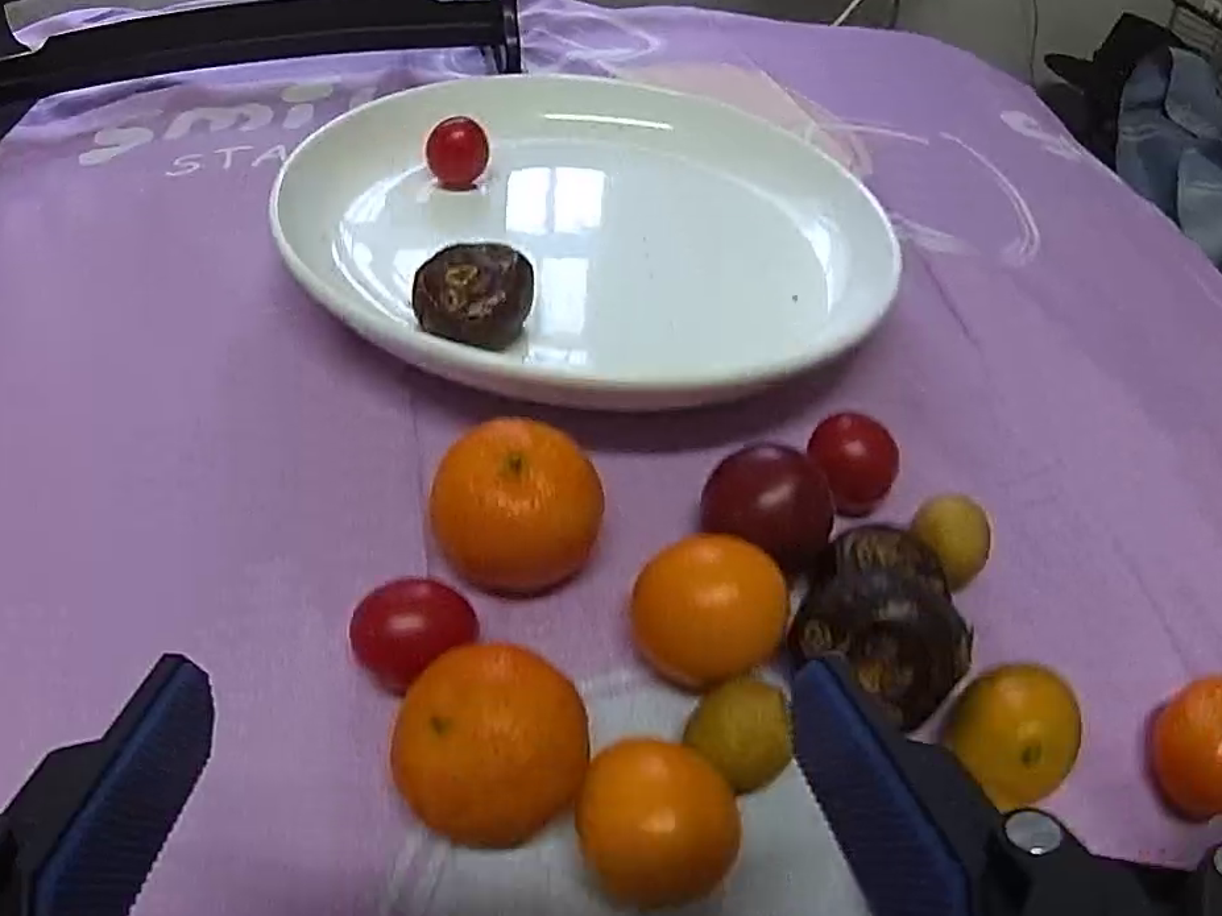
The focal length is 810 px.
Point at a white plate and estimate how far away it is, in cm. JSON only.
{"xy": [705, 258], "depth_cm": 32.6}
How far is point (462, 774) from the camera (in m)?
0.15
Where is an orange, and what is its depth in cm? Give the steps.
Location: (493, 746)
Edge pixels: (390, 745), (588, 745)
Size in pixels = 588 - 390 = 198 px
Physical size ~ 4.1 cm
Depth = focal length * physical size / size in pixels = 810 * 4.1 / 198 = 16.8 cm
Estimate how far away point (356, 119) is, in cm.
35.7
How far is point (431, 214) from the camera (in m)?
0.34
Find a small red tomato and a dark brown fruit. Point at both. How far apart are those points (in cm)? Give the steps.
Small red tomato: pixel (405, 621), depth ~ 18.5 cm
Dark brown fruit: pixel (471, 294), depth ~ 26.6 cm
Difference in the image plane ~ 9.3 cm
Depth difference = 26.6 - 18.5 = 8.1 cm
Total distance = sqrt(difference in the image plane**2 + depth difference**2) = sqrt(9.3**2 + 8.1**2) = 12.3 cm
